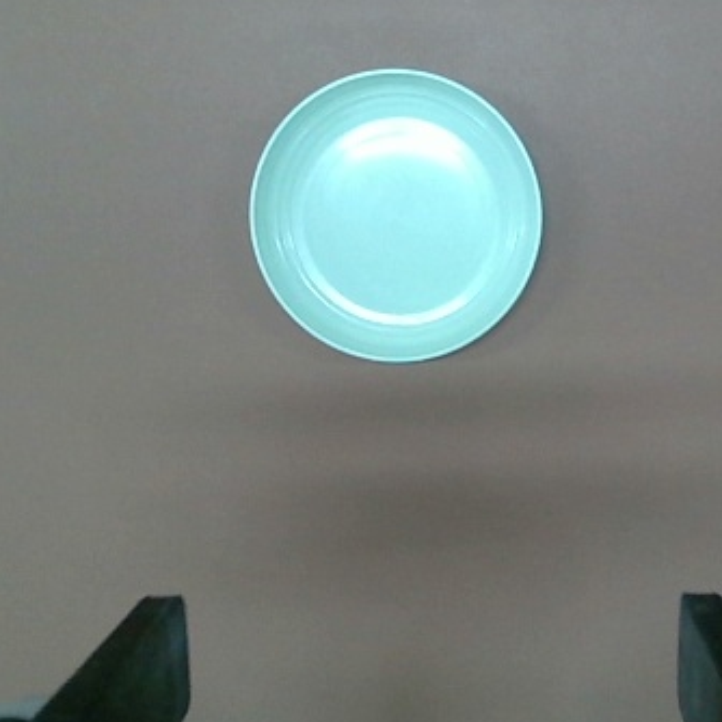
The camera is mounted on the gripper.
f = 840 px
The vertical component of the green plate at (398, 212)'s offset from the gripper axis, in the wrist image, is 84 millimetres up.
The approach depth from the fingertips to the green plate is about 429 millimetres.
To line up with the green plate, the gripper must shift left.
